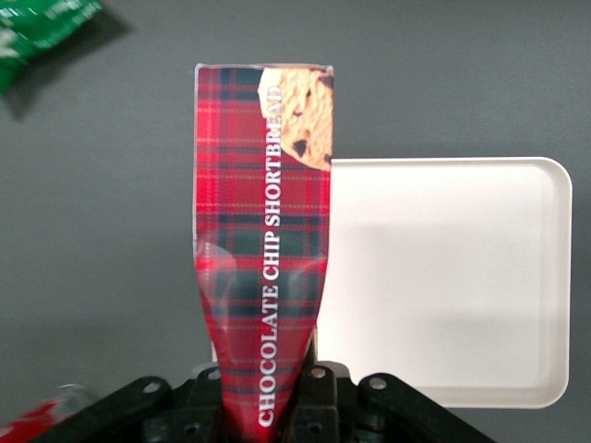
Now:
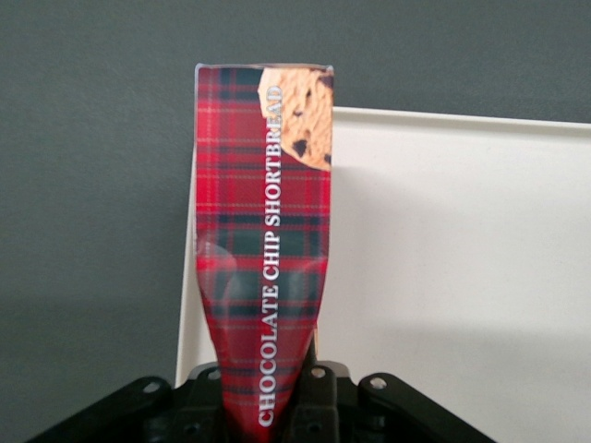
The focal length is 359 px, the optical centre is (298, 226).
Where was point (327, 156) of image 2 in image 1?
moved
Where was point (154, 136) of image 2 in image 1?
[184, 184]
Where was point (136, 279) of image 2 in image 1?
[182, 269]
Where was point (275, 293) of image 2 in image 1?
moved
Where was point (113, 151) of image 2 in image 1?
[161, 195]
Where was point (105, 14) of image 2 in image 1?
[148, 114]
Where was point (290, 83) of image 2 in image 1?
moved
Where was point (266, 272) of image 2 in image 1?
moved
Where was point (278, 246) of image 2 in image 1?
moved
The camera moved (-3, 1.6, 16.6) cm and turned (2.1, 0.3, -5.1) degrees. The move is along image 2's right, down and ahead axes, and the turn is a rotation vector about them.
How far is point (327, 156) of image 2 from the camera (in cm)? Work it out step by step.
Match in image 1: it moved, so can't triangulate
Estimated depth: about 9.4 cm
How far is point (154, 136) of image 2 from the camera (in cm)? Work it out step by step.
Match in image 1: (184, 184)
Lens distortion: small
Corrected for the turn = (184, 184) rotated by (-2.1, -0.3, 5.1) degrees = (186, 187)
Parallax in y = 187 - 136 = 51 px
Pixels from centre = 187 - 226 = -39 px
Depth = (focal length * move down - pixels from centre * move ahead) / parallax = (359 * 1.6 - (-39) * 16.6) / 51 = (574.4 - (-647.4)) / 51 = 1221.8 / 51 = 24.0 cm
